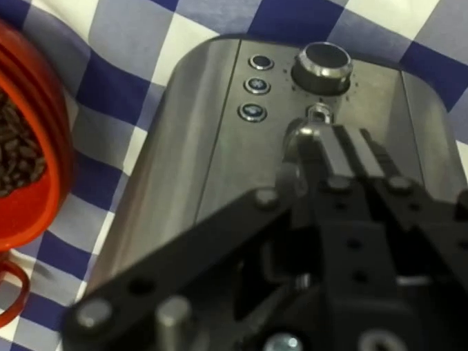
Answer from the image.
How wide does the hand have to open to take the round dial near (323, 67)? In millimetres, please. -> 24 millimetres
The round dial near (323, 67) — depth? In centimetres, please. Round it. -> 21 centimetres
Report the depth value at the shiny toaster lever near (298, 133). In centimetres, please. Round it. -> 18 centimetres
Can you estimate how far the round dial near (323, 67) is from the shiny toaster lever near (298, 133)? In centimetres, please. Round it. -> 4 centimetres
